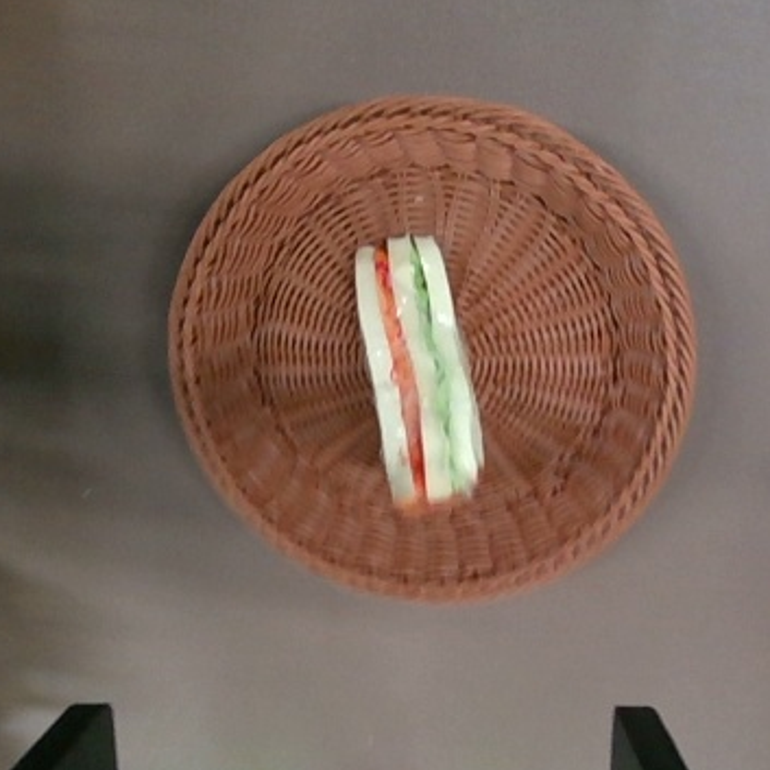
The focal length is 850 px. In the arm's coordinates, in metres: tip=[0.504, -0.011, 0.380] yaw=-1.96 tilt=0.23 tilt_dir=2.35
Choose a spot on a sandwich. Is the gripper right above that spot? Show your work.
Sandwich: at (419, 371)
Going straight down, the gripper lands at: (460, 328)
Gap right in the image ≈ -0.020 m
Gap up in the image ≈ -0.017 m
Image right, in the arm's axes = (cos(yaw), sin(yaw)) = (cos(-1.96), sin(-1.96)) = (-0.379, -0.925)
Image up, in the arm's axes = (-sin(yaw), cos(yaw)) = (0.925, -0.379)
Move = gap right × image right + gap up × image up = -0.020 × (-0.379, -0.925) + (-0.017) × (0.925, -0.379) = (-0.008, 0.025) m
Target = tip + move = (0.504, -0.011) + (-0.008, 0.025) = (0.496, 0.014) m
Length of the move = √((-0.008)² + 0.025²) = 0.026 m
Lined up (within 0.02 m)? 0.026 ≥ 0.02, so no
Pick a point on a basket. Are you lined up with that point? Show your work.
Basket: at (243, 459)
Going straight down, the gripper lands at: (460, 328)
Gap right in the image ≈ -0.135 m
Gap up in the image ≈ -0.090 m
Image right, in the arm's axes = (cos(yaw), sin(yaw)) = (cos(-1.96), sin(-1.96)) = (-0.379, -0.925)
Image up, in the arm's axes = (-sin(yaw), cos(yaw)) = (0.925, -0.379)
Move = gap right × image right + gap up × image up = -0.135 × (-0.379, -0.925) + (-0.090) × (0.925, -0.379) = (-0.032, 0.159) m
Target = tip + move = (0.504, -0.011) + (-0.032, 0.159) = (0.472, 0.148) m
Length of the move = √((-0.032)² + 0.159²) = 0.162 m
Lined up (within 0.02 m)? 0.162 ≥ 0.02, so no
